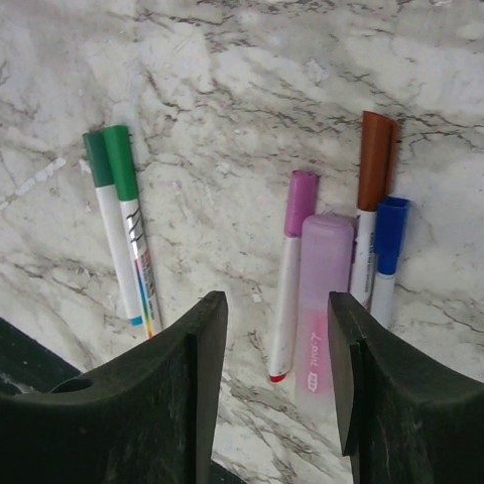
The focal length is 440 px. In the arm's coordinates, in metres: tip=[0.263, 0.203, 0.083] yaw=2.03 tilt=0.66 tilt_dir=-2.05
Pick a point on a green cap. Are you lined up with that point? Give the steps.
Green cap: pixel (115, 133)
Going straight down, the gripper lands at: (332, 247)
Offset right in the picture ≈ -0.128 m
Offset up in the picture ≈ 0.044 m
Picture right, in the arm's axes = (cos(yaw), sin(yaw)) = (cos(2.03), sin(2.03)) = (-0.443, 0.896)
Picture up, in the arm's axes = (-sin(yaw), cos(yaw)) = (-0.896, -0.443)
Move = offset right × picture right + offset up × picture up = -0.128 × (-0.443, 0.896) + 0.044 × (-0.896, -0.443) = (0.017, -0.134) m
Goal = tip + move = (0.263, 0.203) + (0.017, -0.134) = (0.280, 0.069) m
Length of the move = √(0.017² + (-0.134)²) = 0.135 m
Lined up (within 0.02 m)? 0.135 ≥ 0.02, so no
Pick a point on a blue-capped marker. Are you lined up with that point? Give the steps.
Blue-capped marker: pixel (391, 214)
Going straight down, the gripper lands at: (332, 247)
Offset right in the picture ≈ 0.024 m
Offset up in the picture ≈ 0.017 m
Picture right, in the arm's axes = (cos(yaw), sin(yaw)) = (cos(2.03), sin(2.03)) = (-0.443, 0.896)
Picture up, in the arm's axes = (-sin(yaw), cos(yaw)) = (-0.896, -0.443)
Move = offset right × picture right + offset up × picture up = 0.024 × (-0.443, 0.896) + 0.017 × (-0.896, -0.443) = (-0.026, 0.014) m
Goal = tip + move = (0.263, 0.203) + (-0.026, 0.014) = (0.237, 0.217) m
Length of the move = √((-0.026)² + 0.014²) = 0.030 m
Lined up (within 0.02 m)? 0.030 ≥ 0.02, so no
